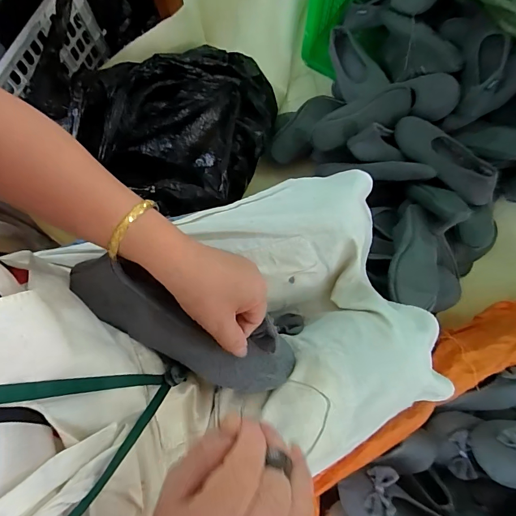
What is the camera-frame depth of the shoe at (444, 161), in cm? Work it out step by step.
Edge pixels: (395, 125), (493, 195)
Actual span parallel to the image plane ≈ 25.2 cm
Span in the image = √((493 − 395)² + (195 − 125)²) = 120 px
Focal length ≈ 360 px
Distance = focal length × actual span / span in the image = 360 × 25.2 / 120 = 75.6 cm
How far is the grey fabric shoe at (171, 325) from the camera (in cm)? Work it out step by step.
Edge pixels: (70, 289), (295, 363)
Actual span parallel to the image plane ≈ 23.2 cm
Span in the image = √((295 − 70)² + (363 − 289)²) = 237 px
Distance = focal length × actual span / span in the image = 360 × 23.2 / 237 = 35.2 cm
